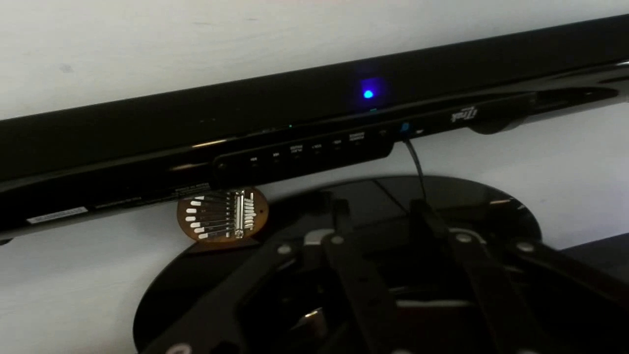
closest between point (580, 132) and the small wooden thumb piano at (223, 217) = the small wooden thumb piano at (223, 217)
z offset point (546, 29) from point (501, 93) = 1.5 inches
camera-to-point (246, 103) distance = 8.6 inches
